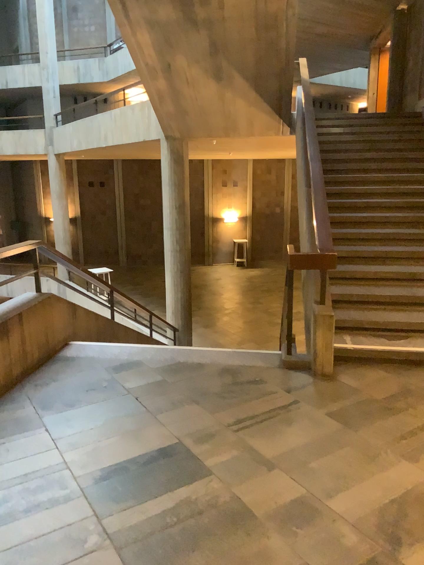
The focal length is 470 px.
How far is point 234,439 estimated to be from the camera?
2.68 meters

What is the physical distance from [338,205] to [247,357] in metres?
2.09

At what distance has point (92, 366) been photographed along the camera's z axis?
3.68 metres

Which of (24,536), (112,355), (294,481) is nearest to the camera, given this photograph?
(24,536)

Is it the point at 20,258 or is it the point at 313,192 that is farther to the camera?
the point at 313,192

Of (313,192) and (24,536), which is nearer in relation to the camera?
(24,536)

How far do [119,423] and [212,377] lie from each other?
0.89m

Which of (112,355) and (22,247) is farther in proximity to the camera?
(112,355)

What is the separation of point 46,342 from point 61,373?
1.37 ft

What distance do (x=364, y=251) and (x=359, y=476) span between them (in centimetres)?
286

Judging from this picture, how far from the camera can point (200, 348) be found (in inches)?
163

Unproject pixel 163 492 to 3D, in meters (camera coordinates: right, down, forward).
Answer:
(-0.23, 1.03, 2.23)

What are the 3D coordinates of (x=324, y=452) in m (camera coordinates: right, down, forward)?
(0.62, 0.96, 2.55)

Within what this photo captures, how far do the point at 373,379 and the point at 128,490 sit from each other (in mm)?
1980

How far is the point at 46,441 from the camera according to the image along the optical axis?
2.66 meters

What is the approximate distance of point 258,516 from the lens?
2.07 m

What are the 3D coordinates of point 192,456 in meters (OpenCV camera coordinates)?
(-0.10, 0.97, 2.51)

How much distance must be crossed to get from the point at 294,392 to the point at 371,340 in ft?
3.39

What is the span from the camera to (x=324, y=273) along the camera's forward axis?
3504 millimetres

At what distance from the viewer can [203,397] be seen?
3.19 meters

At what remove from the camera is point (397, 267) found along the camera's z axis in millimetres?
4535

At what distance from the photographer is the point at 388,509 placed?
210cm

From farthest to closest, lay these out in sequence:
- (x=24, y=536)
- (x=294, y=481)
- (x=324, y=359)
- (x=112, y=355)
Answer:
1. (x=112, y=355)
2. (x=324, y=359)
3. (x=294, y=481)
4. (x=24, y=536)
